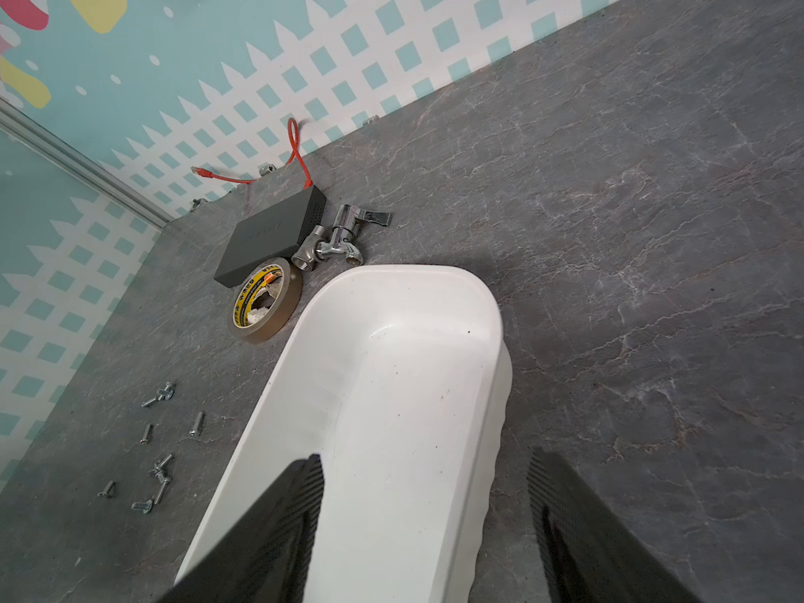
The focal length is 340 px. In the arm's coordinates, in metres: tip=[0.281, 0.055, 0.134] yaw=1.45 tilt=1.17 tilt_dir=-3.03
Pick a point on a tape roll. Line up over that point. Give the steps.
Tape roll: pixel (269, 294)
Where the gripper would land: (533, 524)
Offset right in the image ≈ -0.265 m
Offset up in the image ≈ 0.219 m
Image right, in the arm's axes = (cos(yaw), sin(yaw)) = (cos(1.45), sin(1.45)) = (0.121, 0.993)
Image up, in the arm's axes = (-sin(yaw), cos(yaw)) = (-0.993, 0.121)
Move = offset right × image right + offset up × image up = -0.265 × (0.121, 0.993) + 0.219 × (-0.993, 0.121) = (-0.250, -0.237) m
Target = tip + move = (0.281, 0.055) + (-0.250, -0.237) = (0.031, -0.182) m
Length of the move = √((-0.250)² + (-0.237)²) = 0.344 m
Already lined up (within 0.02 m)? 0.344 ≥ 0.02, so no
